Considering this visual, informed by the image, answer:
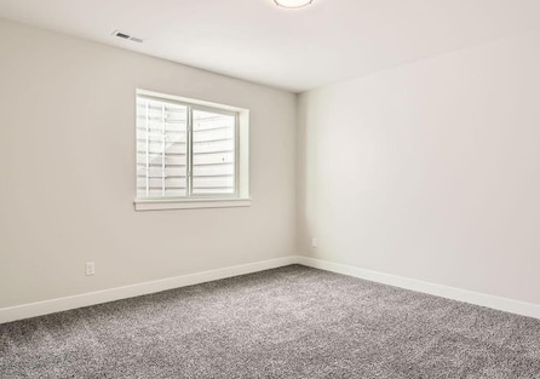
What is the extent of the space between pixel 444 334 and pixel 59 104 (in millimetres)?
3577

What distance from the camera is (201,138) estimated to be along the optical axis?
181 inches

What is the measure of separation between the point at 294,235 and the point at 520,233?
2.75m

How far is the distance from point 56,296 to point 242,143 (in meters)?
2.64

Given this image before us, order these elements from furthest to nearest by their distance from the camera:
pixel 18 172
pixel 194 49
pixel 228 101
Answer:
pixel 228 101
pixel 194 49
pixel 18 172

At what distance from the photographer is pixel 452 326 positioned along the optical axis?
3009 millimetres

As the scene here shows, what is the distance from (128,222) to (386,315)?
251 centimetres

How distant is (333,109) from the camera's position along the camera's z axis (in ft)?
16.1

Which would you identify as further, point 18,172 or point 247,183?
point 247,183

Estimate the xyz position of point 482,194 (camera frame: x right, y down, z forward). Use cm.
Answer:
(194, 5, 360)

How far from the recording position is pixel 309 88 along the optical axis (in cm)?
518

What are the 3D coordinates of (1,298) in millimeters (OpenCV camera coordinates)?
(-2102, 856, 3042)

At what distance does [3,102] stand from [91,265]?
4.97ft

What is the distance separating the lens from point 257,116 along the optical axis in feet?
16.3

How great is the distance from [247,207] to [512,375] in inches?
127

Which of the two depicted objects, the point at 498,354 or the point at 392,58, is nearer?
the point at 498,354

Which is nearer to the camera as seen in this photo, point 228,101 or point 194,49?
point 194,49

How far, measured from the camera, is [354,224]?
4681 mm

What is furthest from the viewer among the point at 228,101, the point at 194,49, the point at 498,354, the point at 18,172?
the point at 228,101

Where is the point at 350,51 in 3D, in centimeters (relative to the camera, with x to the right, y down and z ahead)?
(77, -131, 378)

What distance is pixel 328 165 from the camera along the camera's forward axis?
497 cm

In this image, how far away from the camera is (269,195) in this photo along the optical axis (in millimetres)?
5090

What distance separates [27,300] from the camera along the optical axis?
3.16 meters
